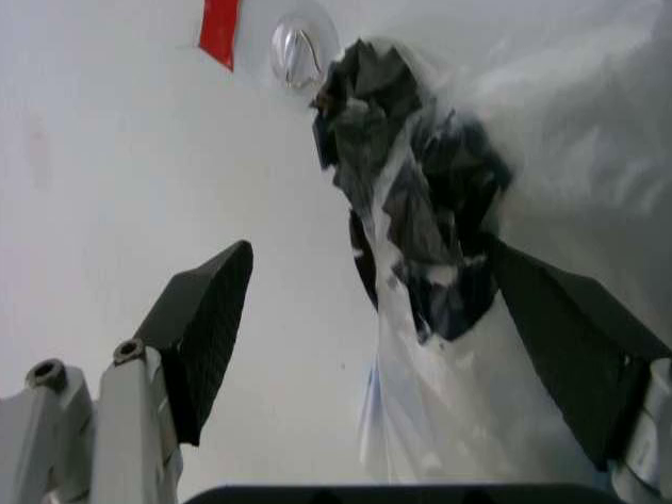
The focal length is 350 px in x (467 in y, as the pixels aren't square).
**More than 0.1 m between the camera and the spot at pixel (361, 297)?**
Yes

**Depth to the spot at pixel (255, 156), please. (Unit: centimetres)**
Roughly 21.5 cm from the viewpoint.

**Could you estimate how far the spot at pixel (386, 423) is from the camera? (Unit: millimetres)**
I'd say 243 mm.

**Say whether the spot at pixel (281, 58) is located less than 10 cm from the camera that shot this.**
No

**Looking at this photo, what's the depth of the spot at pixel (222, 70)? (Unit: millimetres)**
204 mm.

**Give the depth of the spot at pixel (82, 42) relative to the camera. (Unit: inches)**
About 9.6 in.

